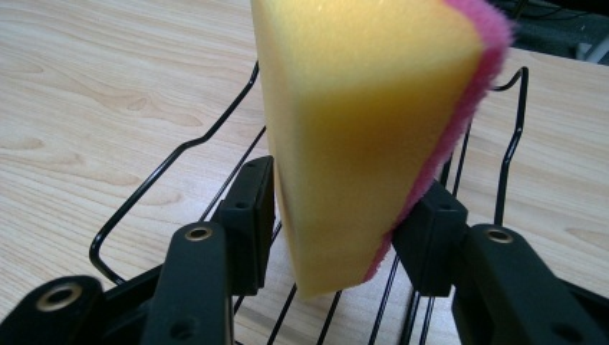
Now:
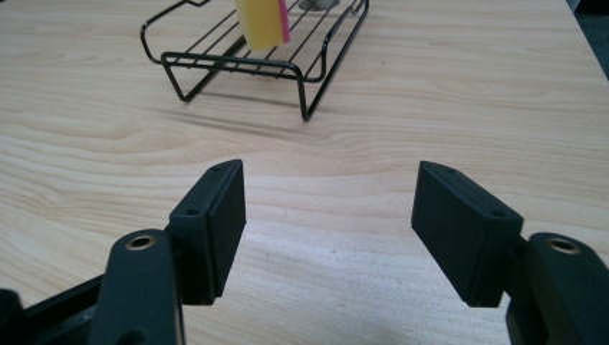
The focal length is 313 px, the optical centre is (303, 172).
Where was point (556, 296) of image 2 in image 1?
on the gripper
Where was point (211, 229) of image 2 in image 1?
on the gripper
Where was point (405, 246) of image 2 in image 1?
out of view
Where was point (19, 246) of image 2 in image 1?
out of view
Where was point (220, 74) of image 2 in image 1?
hidden
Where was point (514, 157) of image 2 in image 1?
out of view
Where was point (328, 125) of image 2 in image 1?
out of view
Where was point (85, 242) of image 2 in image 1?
out of view
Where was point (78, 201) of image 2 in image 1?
out of view
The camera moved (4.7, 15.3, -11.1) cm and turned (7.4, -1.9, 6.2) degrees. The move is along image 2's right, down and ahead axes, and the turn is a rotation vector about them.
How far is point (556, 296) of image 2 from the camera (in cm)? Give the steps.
Match in image 1: it moves with the camera, so can't triangulate
Estimated depth ≈ 5.2 cm
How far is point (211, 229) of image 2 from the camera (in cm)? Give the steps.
Match in image 1: it moves with the camera, so can't triangulate
Estimated depth ≈ 6.9 cm
